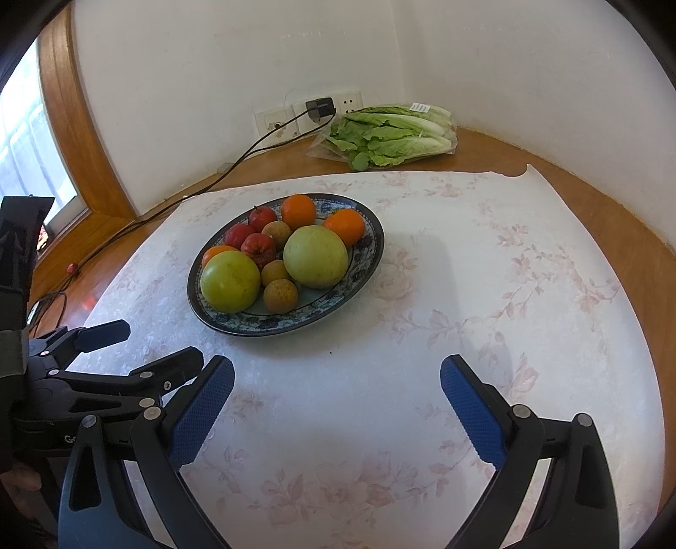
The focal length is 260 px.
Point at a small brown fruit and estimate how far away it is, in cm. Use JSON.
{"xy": [280, 296], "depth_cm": 17.2}
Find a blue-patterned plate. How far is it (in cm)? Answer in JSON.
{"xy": [257, 321], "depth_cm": 17.8}
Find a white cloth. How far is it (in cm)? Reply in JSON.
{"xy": [336, 443], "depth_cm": 12.1}
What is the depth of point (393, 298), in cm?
18.3
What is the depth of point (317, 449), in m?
0.120
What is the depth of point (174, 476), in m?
0.038
